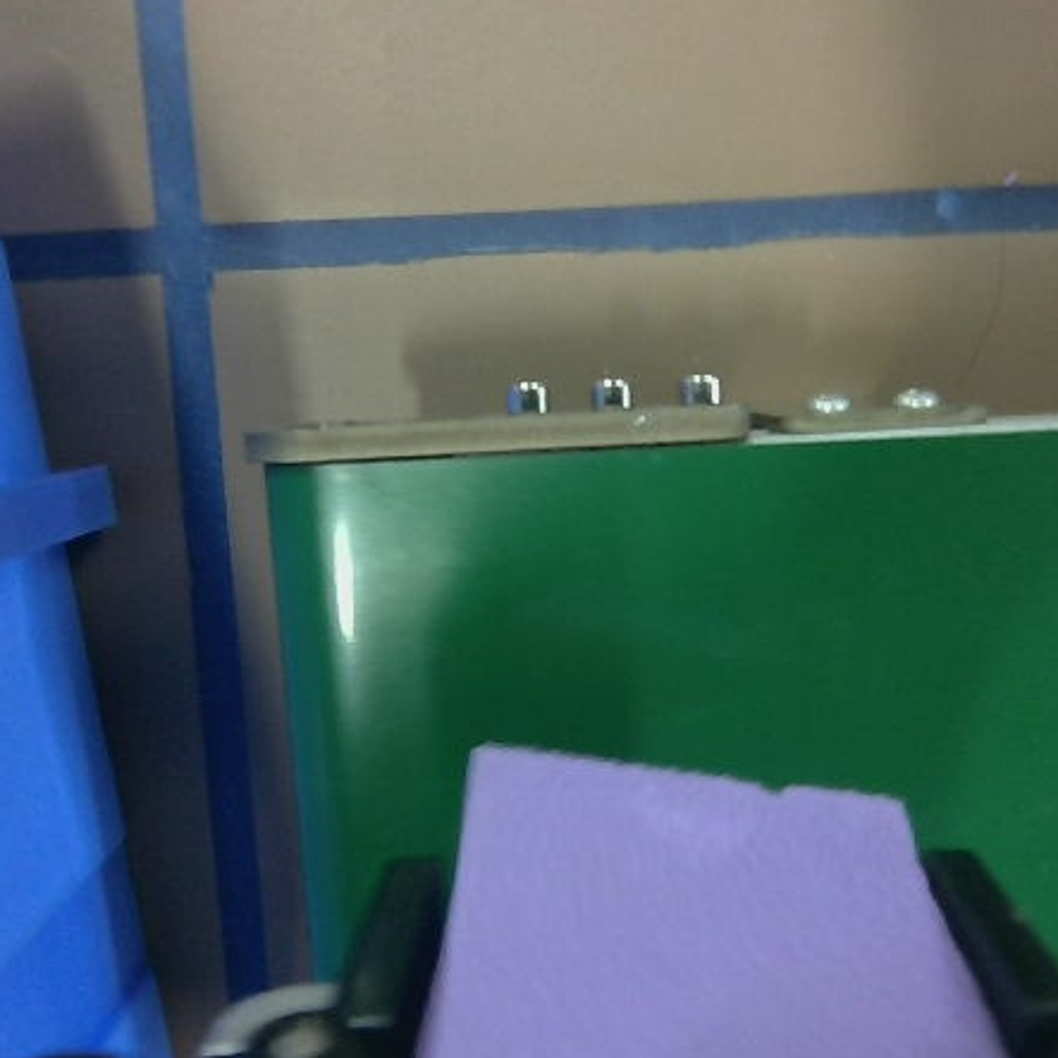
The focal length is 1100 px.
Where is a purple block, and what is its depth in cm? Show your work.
Position in the image: (657, 925)
Opposite edges: (450, 914), (937, 914)
Apparent size = 937 - 450 = 487 px
Physical size ~ 5.7 cm
Distance = focal length * physical size / apparent size = 1100 * 5.7 / 487 = 12.9 cm
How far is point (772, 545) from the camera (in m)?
0.18
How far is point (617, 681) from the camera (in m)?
0.18
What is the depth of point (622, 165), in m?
0.24
